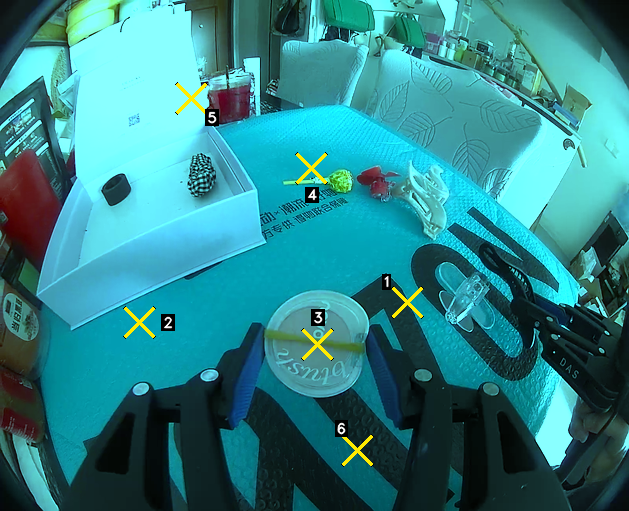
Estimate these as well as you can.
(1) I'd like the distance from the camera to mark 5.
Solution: I'd say 26.0 cm.
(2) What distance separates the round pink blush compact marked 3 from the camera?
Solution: I'd estimate 11.0 cm.
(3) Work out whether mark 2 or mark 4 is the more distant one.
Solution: mark 4
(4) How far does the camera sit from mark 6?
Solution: Approximately 11.7 cm.
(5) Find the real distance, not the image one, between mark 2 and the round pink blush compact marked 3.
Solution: Looks like 15.2 cm.
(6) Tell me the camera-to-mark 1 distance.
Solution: Close to 18.6 cm.
